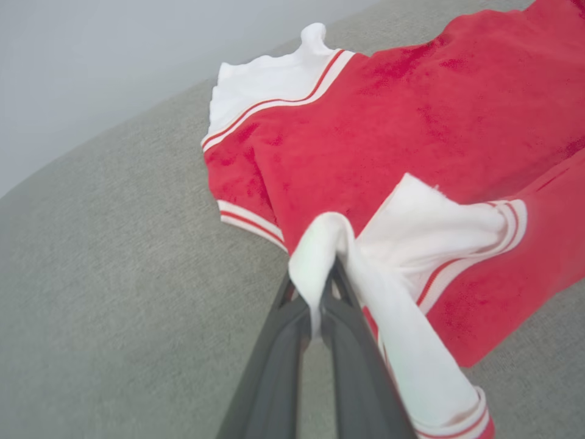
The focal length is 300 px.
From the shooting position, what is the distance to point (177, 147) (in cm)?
29.7

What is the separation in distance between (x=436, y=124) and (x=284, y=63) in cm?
16.3

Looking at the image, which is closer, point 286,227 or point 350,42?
point 286,227

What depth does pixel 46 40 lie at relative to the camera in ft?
1.266

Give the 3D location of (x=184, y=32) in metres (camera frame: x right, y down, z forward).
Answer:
(-0.157, -0.274, 0.441)

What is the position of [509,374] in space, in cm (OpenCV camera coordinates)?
(13.0, 9.3, 16.9)

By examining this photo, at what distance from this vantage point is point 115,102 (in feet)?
1.593

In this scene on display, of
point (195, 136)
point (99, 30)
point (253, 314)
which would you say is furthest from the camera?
point (99, 30)

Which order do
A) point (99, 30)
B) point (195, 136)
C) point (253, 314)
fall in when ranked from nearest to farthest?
point (253, 314) < point (195, 136) < point (99, 30)

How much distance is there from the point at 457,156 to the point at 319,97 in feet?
0.414

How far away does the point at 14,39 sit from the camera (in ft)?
1.222

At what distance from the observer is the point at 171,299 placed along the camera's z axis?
0.230 meters

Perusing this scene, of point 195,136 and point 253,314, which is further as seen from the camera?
point 195,136

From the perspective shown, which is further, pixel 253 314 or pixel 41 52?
pixel 41 52

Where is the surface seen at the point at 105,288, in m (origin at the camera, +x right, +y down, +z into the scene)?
(-0.146, 0.054, 0.250)

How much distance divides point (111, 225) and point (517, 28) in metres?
0.399

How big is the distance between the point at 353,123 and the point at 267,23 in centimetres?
34.3

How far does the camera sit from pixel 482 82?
0.753 ft

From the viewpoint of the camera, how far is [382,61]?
0.249 meters

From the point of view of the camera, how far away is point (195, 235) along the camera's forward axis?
0.811 ft

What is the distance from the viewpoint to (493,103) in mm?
223

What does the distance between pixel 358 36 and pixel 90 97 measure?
40.3 centimetres

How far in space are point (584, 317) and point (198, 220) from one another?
0.914ft
